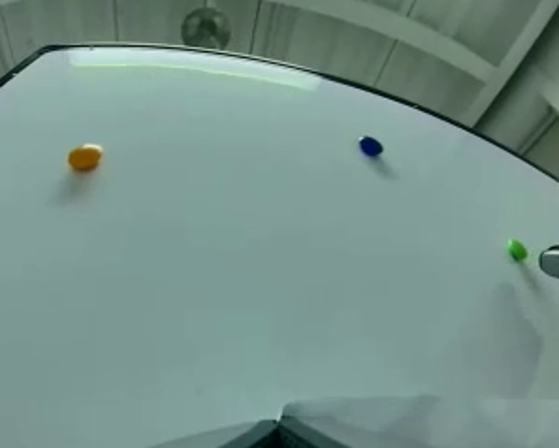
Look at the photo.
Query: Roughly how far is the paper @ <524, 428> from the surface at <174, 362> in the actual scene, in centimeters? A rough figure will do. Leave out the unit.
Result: 27
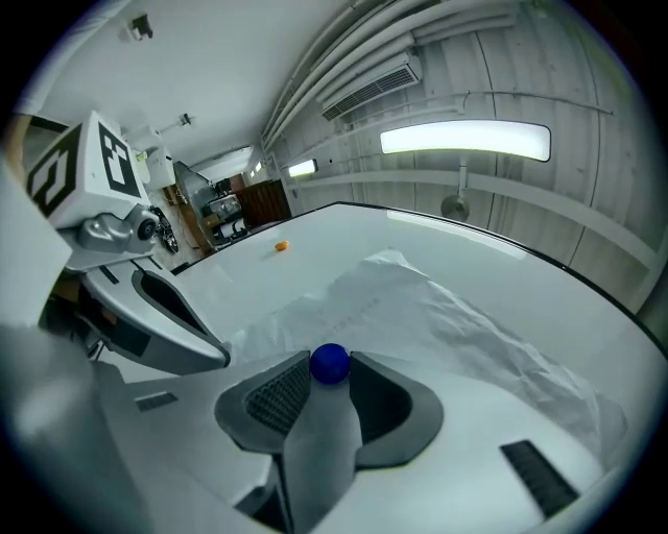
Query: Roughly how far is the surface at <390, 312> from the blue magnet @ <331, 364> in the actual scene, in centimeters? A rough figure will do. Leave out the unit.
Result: 8
